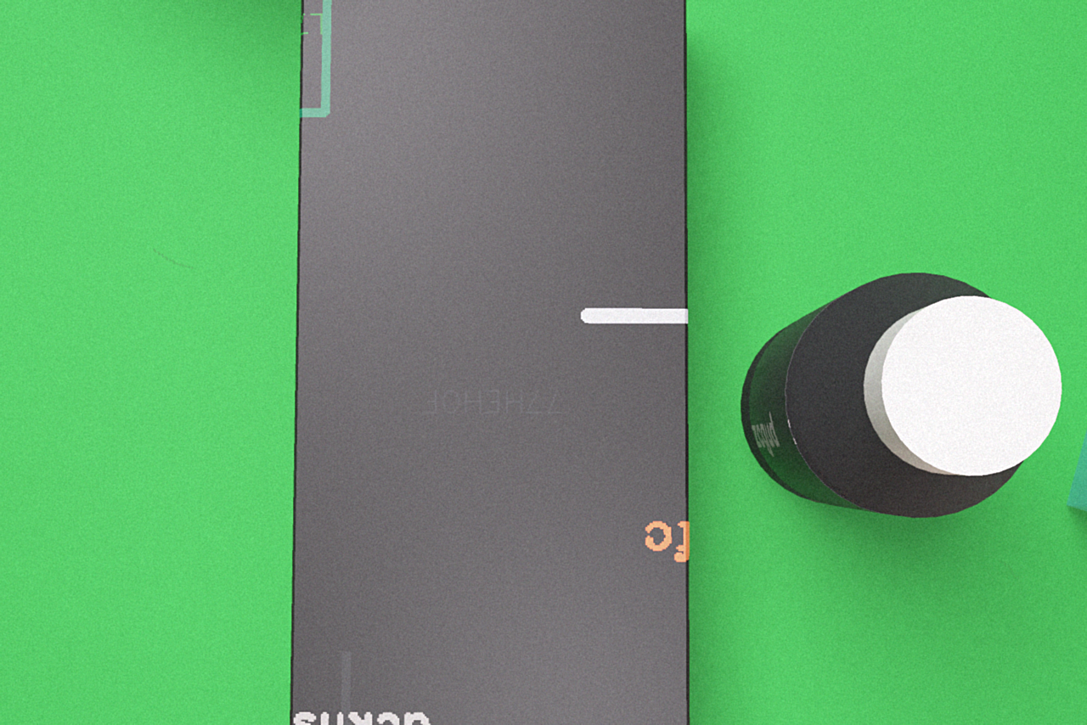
Query: For the surface at (23, 82) and the bottle at (901, 397), how much farther from the camera is the first?
A. 8.8 inches
B. 4.4 inches
C. 2.2 inches
Result: B
Query: How far away from the viewer does the surface at (462, 227) sit?
A. 28.9 inches
B. 11.8 inches
C. 18.4 inches
Result: B
Query: What's the depth to the surface at (818, 315)?
A. 10.6 inches
B. 19.3 inches
Result: A
Query: Find the distance between the surface at (947, 603) and the camera.
A. 28.2 inches
B. 133.1 inches
C. 13.0 inches
D. 61.2 inches
Result: C
Query: From this vantage point, how far off is the surface at (648, 30)?
A. 42.3 inches
B. 11.9 inches
C. 79.8 inches
D. 22.4 inches
Result: B
Query: Estimate the distance between the camera and the surface at (612, 493).
A. 20.5 inches
B. 11.6 inches
Result: B
Query: Tell me how far into the scene the surface at (604, 483) sits, measured from the camera.
A. 11.6 inches
B. 18.0 inches
Result: A
